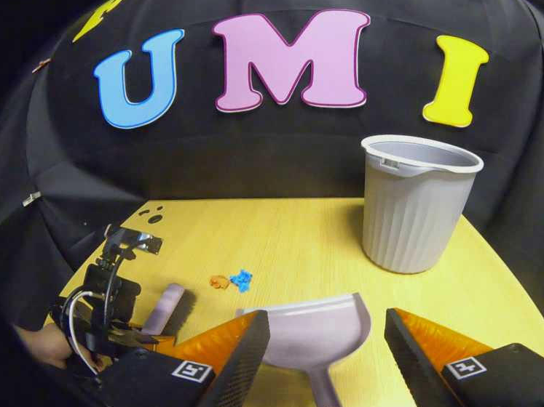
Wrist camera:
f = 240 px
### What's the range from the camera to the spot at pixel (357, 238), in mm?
about 522 millimeters

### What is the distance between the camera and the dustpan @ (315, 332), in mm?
about 310 millimeters

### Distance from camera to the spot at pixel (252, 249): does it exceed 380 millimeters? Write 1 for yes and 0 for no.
1

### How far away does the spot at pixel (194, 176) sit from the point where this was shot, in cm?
about 72.0 centimeters

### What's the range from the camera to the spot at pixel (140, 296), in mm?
about 406 millimeters

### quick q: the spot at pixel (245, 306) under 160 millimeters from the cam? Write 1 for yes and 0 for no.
0

